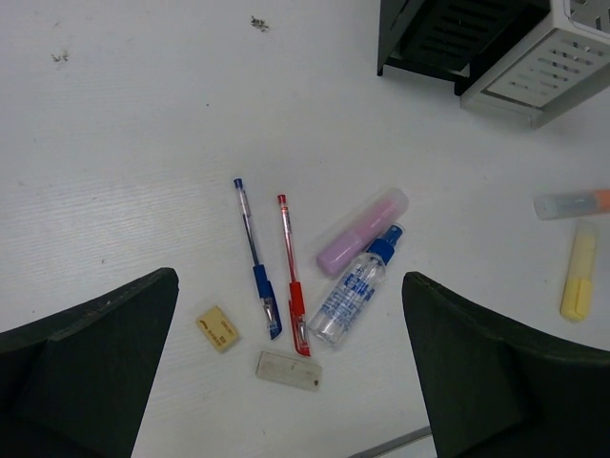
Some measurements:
camera distance point (160, 369) minus point (120, 343) - 19.4 cm
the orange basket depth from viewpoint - no orange basket in view
